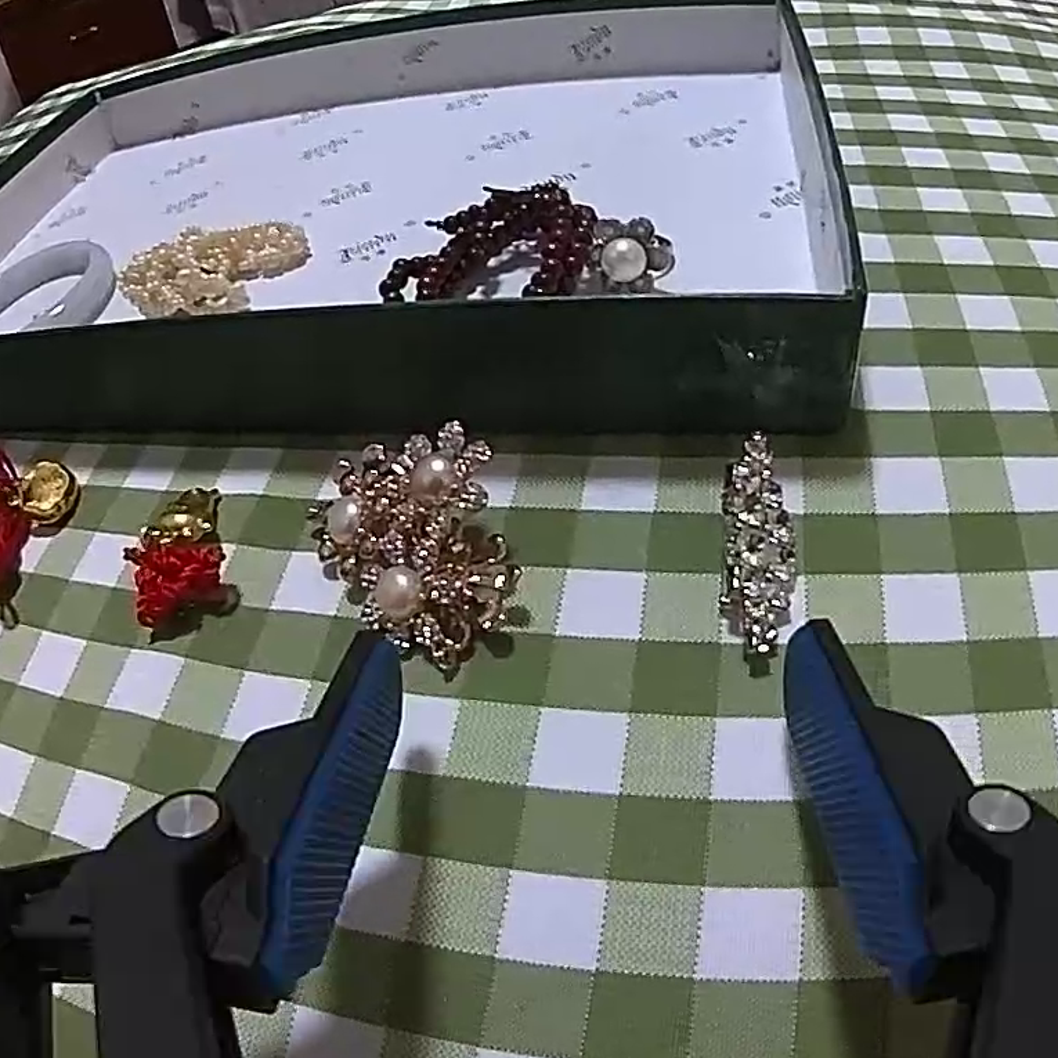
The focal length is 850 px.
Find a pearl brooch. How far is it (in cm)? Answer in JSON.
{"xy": [425, 574], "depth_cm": 14.6}
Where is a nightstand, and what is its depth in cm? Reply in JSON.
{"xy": [87, 24], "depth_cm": 168.8}
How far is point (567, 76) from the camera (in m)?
0.325
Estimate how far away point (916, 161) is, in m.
0.253
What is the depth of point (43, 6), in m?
1.591
